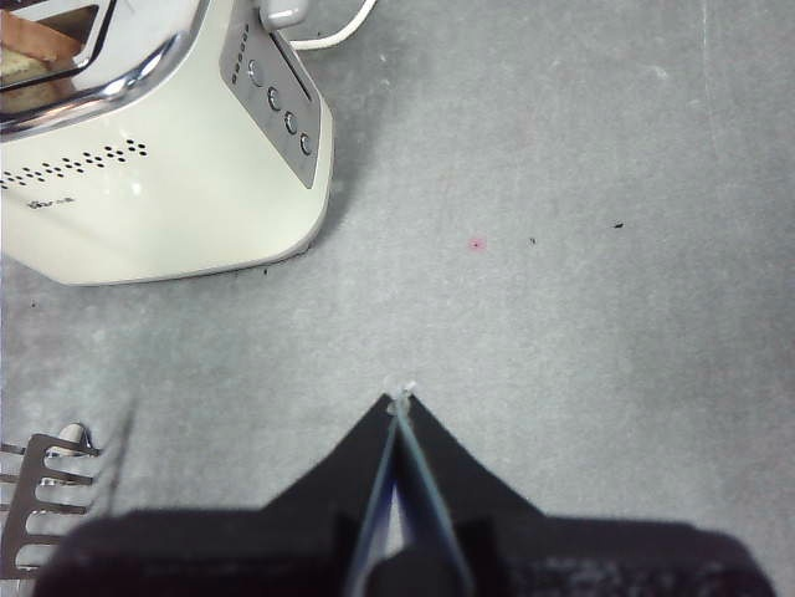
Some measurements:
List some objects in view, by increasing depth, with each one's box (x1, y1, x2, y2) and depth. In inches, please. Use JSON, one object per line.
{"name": "bread slice", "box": [0, 47, 60, 113], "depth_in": 10.9}
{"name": "cream toaster", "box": [0, 0, 333, 285], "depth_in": 11.3}

